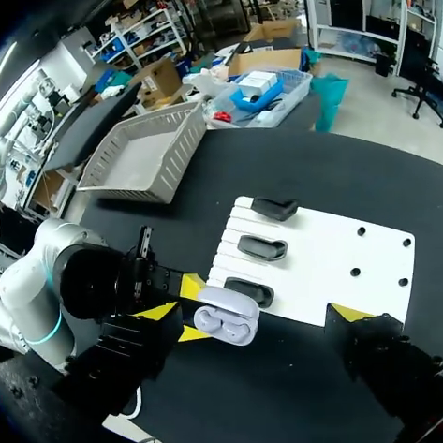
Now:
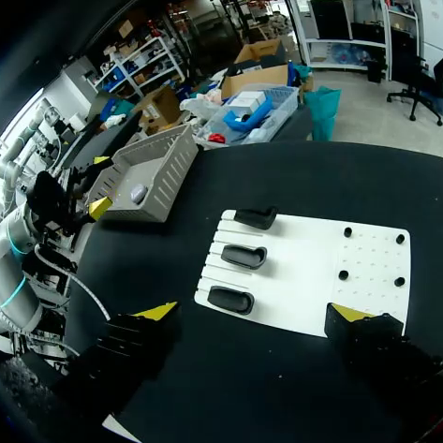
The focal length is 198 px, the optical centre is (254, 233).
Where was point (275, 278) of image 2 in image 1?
[291, 271]
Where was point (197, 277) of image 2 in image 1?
[208, 266]
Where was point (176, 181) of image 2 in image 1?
[183, 161]
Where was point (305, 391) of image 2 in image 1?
[313, 379]
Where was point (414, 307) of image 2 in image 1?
[413, 308]
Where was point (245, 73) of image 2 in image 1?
[256, 52]
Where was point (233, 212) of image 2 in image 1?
[249, 199]
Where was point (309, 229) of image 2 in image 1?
[325, 225]
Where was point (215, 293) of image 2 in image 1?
[231, 285]
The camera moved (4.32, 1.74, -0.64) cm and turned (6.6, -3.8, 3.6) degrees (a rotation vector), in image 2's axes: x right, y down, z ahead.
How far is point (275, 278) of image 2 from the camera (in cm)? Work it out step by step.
Same point in image 1: (291, 271)
Lens distortion: small
With the camera's turn undone = (291, 271) rotated by (-6.6, 3.8, -3.6) degrees = (309, 293)
Parallax in x = 309 - 275 = 34 px
Pixels from centre = 309 - 254 = 55 px
Depth = (focal length × move right - pixels from centre × move ahead) / parallax = (198 × 4.32 - 55 × (-0.64)) / 34 = (855.36 - (-35.2)) / 34 = 890.56 / 34 = 26.2 cm
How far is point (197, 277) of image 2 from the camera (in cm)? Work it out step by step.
Same point in image 1: (208, 266)
Lens distortion: small
With the camera's turn undone = (208, 266) rotated by (-6.6, 3.8, -3.6) degrees = (224, 292)
Parallax in x = 224 - 197 = 27 px
Pixels from centre = 224 - 254 = -30 px
Depth = (focal length × move right - pixels from centre × move ahead) / parallax = (198 × 4.32 - (-30) × (-0.64)) / 27 = (855.36 - 19.2) / 27 = 836.16 / 27 = 31.0 cm
